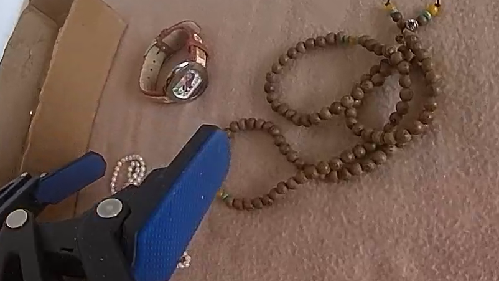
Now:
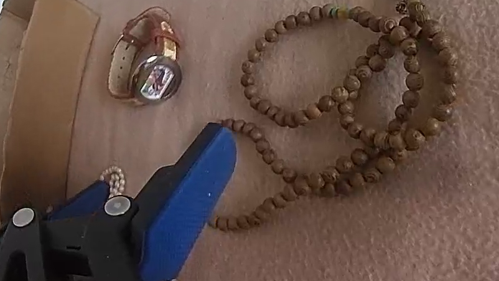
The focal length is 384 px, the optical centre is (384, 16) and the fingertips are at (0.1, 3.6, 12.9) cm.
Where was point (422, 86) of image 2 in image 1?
[411, 98]
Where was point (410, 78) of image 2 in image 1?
[403, 92]
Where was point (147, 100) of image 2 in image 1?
[176, 98]
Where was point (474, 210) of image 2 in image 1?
[446, 196]
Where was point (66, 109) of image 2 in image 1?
[89, 103]
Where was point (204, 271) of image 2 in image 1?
[215, 246]
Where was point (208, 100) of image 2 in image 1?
[233, 102]
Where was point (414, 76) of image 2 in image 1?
[405, 90]
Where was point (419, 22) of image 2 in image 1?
[413, 50]
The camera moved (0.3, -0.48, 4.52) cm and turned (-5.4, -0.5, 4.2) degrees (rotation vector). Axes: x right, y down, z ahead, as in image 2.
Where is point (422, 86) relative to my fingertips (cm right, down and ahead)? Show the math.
In image 1: (411, 98)
Lens distortion: small
Without the rotation = (411, 98) rotated by (5.4, 0.5, -4.2) degrees = (418, 59)
Shift in y = 59 - 86 = -27 px
Pixels from centre = 59 - 16 = 43 px
Depth = (focal length * move down - pixels from centre * move ahead) / shift = (384 * (-0.48) - 43 * 4.52) / (-27) = (-184.32 - 194.36) / (-27) = -378.68 / (-27) = 14.0 cm
Right of the camera = (x - centre x) * depth / focal length = (422 - 384) * 14.0 / 384 = 1.4 cm
Down from the camera = (y - centre y) * depth / focal length = (86 - 16) * 14.0 / 384 = 2.6 cm
From the fingertips = (right, down, depth) - fingertips = (1.4, 2.6, 14.0) - (0.1, 3.6, 12.9) = (1.3, -1.0, 1.1) cm
Between the fingers? maybe
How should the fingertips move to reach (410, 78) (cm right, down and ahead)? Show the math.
In image 1: (403, 92)
Lens distortion: small
Without the rotation = (403, 92) rotated by (5.4, 0.5, -4.2) degrees = (410, 53)
Shift in y = 53 - 78 = -25 px
Pixels from centre = 53 - 16 = 37 px
Depth = (focal length * move down - pixels from centre * move ahead) / shift = (384 * (-0.48) - 37 * 4.52) / (-25) = (-184.32 - 167.24) / (-25) = -351.56 / (-25) = 14.1 cm
Right of the camera = (x - centre x) * depth / focal length = (410 - 384) * 14.1 / 384 = 1.0 cm
Down from the camera = (y - centre y) * depth / focal length = (78 - 16) * 14.1 / 384 = 2.3 cm
From the fingertips = (right, down, depth) - fingertips = (1.0, 2.3, 14.1) - (0.1, 3.6, 12.9) = (0.9, -1.3, 1.2) cm
Between the fingers? maybe
